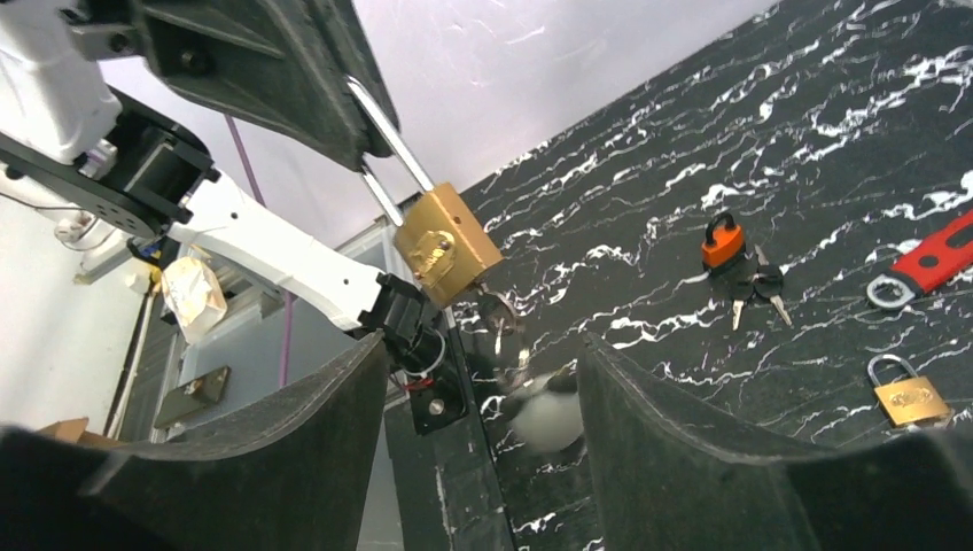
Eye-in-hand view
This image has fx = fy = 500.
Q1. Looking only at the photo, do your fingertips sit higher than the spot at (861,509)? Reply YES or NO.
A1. YES

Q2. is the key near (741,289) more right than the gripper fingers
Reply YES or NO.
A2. YES

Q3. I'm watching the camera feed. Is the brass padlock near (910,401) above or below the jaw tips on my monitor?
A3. below

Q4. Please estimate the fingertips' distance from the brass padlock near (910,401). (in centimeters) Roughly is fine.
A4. 41 centimeters

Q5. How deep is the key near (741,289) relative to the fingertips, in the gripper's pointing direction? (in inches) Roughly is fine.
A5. 9 inches

